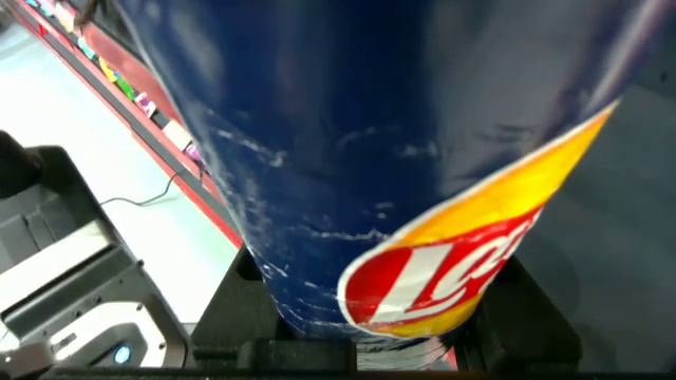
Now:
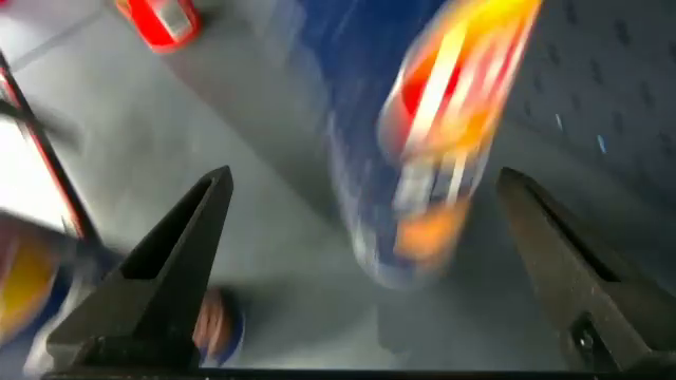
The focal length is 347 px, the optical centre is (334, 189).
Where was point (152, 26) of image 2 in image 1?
out of view
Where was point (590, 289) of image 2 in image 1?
on the gripper
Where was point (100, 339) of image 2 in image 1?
on the gripper
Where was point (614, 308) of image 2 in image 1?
on the gripper
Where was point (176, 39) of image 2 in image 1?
out of view
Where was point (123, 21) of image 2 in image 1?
out of view
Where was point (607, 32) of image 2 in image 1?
out of view
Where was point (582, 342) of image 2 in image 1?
on the gripper
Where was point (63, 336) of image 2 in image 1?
on the gripper
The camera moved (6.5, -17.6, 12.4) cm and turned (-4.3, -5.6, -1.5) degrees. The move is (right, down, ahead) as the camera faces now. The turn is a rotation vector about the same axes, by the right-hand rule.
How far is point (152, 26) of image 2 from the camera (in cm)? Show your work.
Match in image 1: out of view, so can't triangulate
Estimated depth ≈ 33.9 cm
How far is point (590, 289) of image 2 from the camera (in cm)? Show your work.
Match in image 1: it moves with the camera, so can't triangulate
Estimated depth ≈ 7.7 cm
